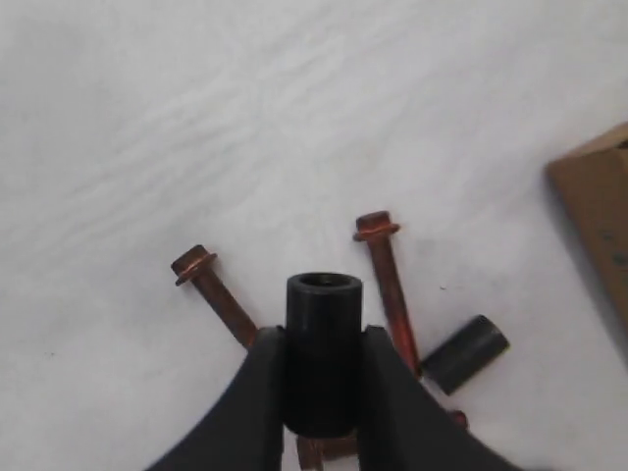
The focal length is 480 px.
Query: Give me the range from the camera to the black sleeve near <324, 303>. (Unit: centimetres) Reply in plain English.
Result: Looking through the camera, the black sleeve near <324, 303> is about 10.4 cm away.
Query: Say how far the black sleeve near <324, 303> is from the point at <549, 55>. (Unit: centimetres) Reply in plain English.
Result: In the real scene, the black sleeve near <324, 303> and the point at <549, 55> are separated by 15.7 cm, point to point.
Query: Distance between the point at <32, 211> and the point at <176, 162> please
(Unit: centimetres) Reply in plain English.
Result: The direct distance between the point at <32, 211> and the point at <176, 162> works out to 6.2 cm.
